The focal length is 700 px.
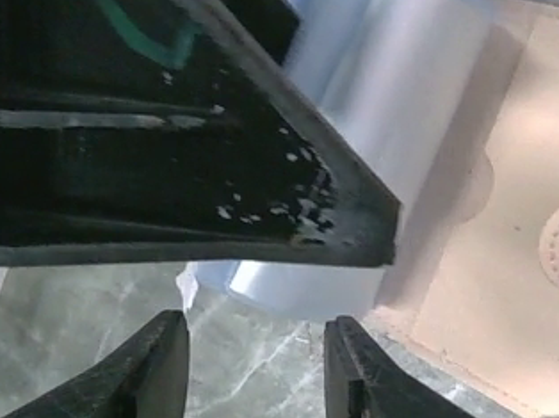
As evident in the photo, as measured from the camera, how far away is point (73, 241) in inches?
4.61

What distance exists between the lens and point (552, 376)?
0.637 ft

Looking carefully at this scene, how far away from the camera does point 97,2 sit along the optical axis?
0.364 ft

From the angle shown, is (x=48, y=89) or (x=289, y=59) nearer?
(x=48, y=89)

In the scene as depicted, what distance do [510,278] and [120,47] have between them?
13.5cm

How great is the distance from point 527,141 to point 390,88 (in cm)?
4.6

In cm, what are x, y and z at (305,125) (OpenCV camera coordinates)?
(0.4, -1.3, 11.5)

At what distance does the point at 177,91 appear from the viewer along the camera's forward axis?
11.5cm

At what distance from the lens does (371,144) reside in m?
0.186

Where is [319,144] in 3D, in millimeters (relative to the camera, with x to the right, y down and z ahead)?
(7, -10, 116)

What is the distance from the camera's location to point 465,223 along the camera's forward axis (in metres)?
0.208

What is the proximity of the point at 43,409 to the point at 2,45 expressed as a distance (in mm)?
58

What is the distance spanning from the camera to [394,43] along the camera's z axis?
17.7 centimetres

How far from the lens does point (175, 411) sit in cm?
13.6

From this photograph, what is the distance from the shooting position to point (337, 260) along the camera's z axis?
4.86 inches

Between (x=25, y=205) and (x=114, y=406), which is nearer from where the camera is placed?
(x=114, y=406)

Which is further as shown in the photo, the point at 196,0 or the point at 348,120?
the point at 348,120

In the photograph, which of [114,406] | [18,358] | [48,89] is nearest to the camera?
[114,406]

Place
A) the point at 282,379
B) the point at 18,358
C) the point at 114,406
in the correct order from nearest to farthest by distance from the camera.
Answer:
1. the point at 114,406
2. the point at 282,379
3. the point at 18,358

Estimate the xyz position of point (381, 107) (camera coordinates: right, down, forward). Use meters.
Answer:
(0.026, -0.026, 0.182)

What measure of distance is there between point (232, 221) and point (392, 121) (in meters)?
0.078
